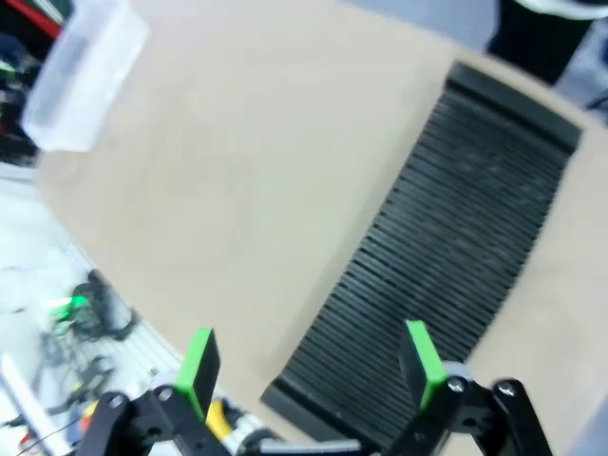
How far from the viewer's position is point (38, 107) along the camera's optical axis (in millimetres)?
536

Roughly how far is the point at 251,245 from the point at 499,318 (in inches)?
12.74

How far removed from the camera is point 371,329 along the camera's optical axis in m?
0.377

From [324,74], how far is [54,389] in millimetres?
1144

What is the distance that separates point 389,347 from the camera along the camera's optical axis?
369 mm

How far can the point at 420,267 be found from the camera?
0.367 meters

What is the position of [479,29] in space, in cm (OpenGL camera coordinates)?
(77.5, 91.4, -118.5)

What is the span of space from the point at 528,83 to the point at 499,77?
42 millimetres

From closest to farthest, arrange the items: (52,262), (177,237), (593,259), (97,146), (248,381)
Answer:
1. (593,259)
2. (248,381)
3. (177,237)
4. (97,146)
5. (52,262)

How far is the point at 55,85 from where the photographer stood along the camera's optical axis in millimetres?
553

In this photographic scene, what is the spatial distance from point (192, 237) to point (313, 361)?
0.251 metres

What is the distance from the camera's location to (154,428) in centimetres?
8.6

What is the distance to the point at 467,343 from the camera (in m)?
0.338

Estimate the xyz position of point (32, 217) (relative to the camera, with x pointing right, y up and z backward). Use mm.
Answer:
(-1559, 110, -1531)

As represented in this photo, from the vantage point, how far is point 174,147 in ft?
1.688

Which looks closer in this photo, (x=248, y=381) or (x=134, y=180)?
(x=248, y=381)

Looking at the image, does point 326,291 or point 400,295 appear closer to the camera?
point 400,295

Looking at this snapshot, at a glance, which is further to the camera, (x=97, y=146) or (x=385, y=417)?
(x=97, y=146)

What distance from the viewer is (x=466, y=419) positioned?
87mm

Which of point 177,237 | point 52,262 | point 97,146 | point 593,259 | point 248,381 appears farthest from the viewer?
point 52,262

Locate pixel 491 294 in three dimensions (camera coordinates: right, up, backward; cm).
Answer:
(20.7, -6.4, -33.7)

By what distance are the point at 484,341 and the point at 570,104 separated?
0.325 meters

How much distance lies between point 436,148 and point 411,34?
0.602ft
